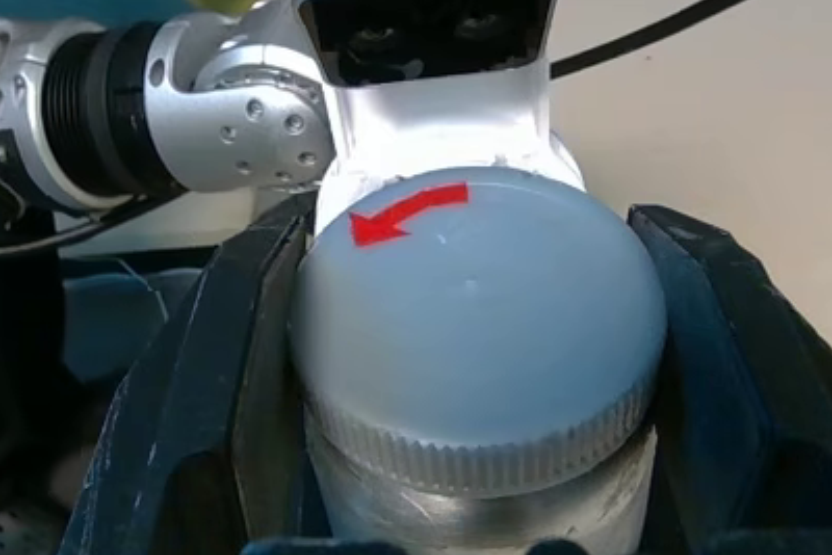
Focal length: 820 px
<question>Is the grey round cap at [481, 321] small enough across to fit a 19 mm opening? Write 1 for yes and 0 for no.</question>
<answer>0</answer>
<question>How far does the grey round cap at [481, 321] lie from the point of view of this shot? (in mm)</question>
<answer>The camera is 100 mm from the grey round cap at [481, 321].</answer>
